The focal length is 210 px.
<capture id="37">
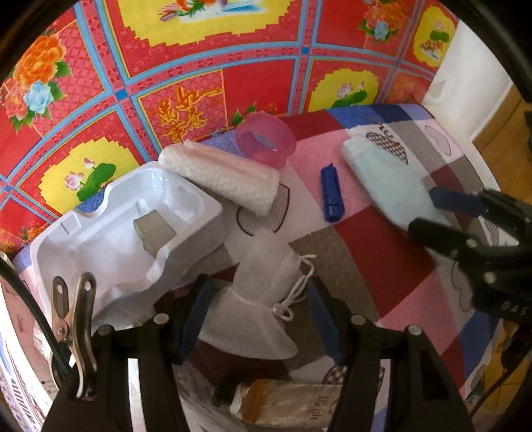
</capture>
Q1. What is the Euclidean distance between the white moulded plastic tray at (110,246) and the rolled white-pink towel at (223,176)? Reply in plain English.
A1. 3.4 inches

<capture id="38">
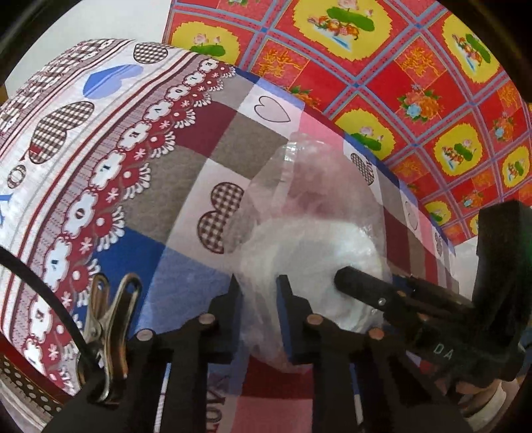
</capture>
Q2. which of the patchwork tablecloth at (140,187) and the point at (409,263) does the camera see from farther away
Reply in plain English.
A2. I think the point at (409,263).

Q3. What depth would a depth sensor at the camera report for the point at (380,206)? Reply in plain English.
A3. Its depth is about 9.5 inches.

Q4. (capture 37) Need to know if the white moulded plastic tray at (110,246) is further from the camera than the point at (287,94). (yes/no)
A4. no

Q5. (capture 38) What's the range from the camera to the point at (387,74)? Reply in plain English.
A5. Close to 6.9 inches.

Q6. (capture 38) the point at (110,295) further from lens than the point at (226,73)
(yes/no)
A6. no

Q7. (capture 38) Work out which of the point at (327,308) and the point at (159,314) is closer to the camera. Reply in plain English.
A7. The point at (159,314) is closer to the camera.

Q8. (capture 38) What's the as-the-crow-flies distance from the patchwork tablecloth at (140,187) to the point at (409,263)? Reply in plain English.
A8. Straight line: 13.1 inches.

